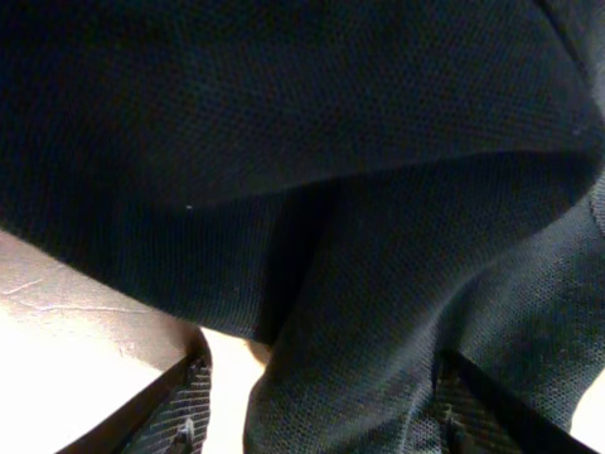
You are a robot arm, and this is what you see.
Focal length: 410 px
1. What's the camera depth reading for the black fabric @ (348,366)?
7.6 cm, roughly.
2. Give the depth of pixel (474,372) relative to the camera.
Depth: 7.8 cm.
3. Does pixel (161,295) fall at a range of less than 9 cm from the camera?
yep
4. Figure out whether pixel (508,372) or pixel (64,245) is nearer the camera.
Pixel (64,245) is closest.
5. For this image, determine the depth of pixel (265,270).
7.5 cm, roughly.
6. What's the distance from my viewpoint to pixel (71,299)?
7.7 cm, roughly.
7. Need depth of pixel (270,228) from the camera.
About 7.2 cm from the camera.
